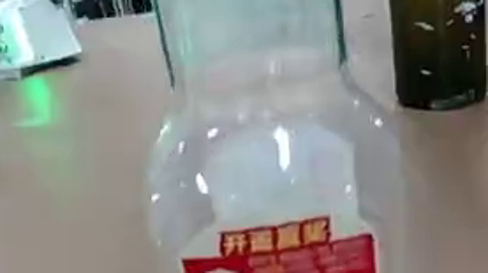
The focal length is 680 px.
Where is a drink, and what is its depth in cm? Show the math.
Pixel: (273, 162)
Endpoints: (152, 206), (399, 185)
Size in the image = sqrt((399 - 152)**2 + (206 - 185)**2) = 248 px
Physical size ~ 5.4 cm
Depth = focal length * physical size / size in the image = 680 * 5.4 / 248 = 14.8 cm
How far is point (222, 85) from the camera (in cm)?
13.6
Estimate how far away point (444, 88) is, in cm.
61.2
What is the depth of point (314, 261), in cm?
14.5
